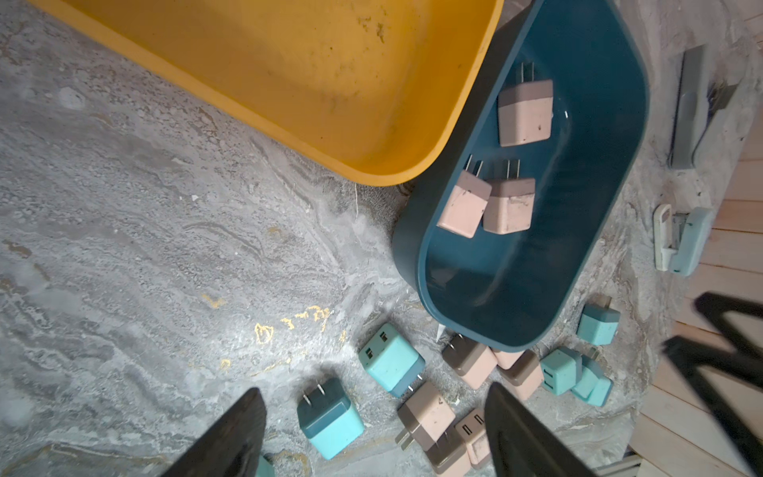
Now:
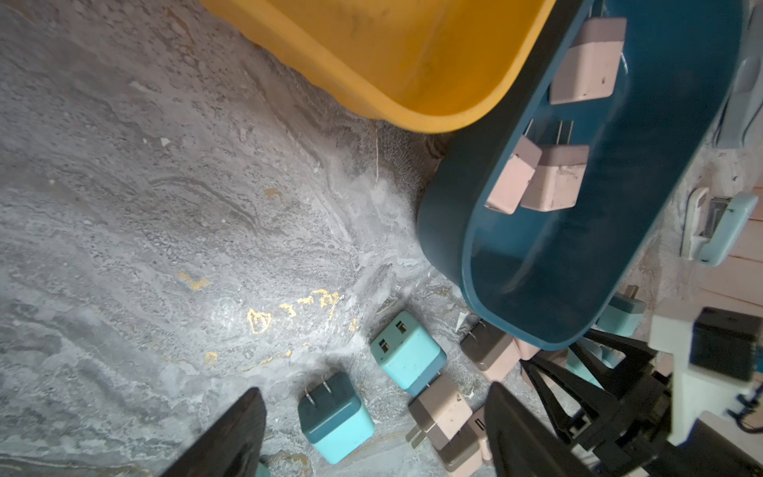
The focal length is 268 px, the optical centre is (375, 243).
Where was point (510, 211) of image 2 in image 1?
[470, 235]
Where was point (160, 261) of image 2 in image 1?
[188, 286]
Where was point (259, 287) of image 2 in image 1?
[263, 305]
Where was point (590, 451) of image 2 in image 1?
hidden
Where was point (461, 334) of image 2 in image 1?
[442, 343]
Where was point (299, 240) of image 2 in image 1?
[295, 266]
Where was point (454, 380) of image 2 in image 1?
[439, 387]
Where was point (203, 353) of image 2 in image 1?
[219, 360]
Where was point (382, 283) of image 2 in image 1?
[366, 299]
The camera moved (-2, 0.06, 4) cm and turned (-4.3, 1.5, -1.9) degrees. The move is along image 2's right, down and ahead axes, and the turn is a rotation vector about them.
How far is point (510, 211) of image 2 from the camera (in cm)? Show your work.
Match in image 1: (470, 235)
Lens distortion: small
With the camera's turn undone = (470, 235) rotated by (4.3, -1.5, 1.9) degrees = (463, 218)
Shift in x = 463 - 510 = -47 px
Pixels from centre = 463 - 375 = 88 px
Depth = (focal length · move right - pixels from centre · move ahead) / shift = (268 · (-2) - 88 · 4) / (-47) = (-536 - 352) / (-47) = -888 / (-47) = 18.9 cm
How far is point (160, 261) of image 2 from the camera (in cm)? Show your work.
Match in image 1: (188, 286)
Lens distortion: small
With the camera's turn undone = (188, 286) rotated by (4.3, -1.5, 1.9) degrees = (178, 260)
Shift in x = 178 - 160 = 18 px
Pixels from centre = 178 - 375 = -197 px
Depth = (focal length · move right - pixels from centre · move ahead) / shift = (268 · (-2) - (-197) · 4) / 18 = (-536 - (-788)) / 18 = 252 / 18 = 14.0 cm
